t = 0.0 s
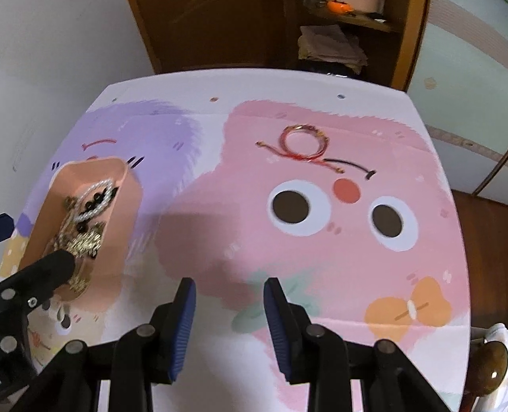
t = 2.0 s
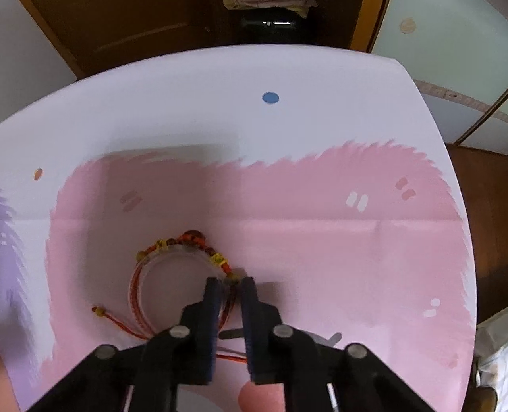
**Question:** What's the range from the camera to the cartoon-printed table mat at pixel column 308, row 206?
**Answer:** Maybe 6 inches.

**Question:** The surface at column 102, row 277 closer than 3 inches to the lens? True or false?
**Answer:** False.

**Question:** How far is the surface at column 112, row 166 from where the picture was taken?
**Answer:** Around 6 inches.

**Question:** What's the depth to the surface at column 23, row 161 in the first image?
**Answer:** About 22 inches from the camera.

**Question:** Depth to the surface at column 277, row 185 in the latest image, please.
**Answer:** The depth is 6 inches.

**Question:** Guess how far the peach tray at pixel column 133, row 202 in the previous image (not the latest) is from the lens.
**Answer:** Around 10 inches.

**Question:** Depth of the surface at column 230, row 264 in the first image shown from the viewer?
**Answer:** Approximately 9 inches.

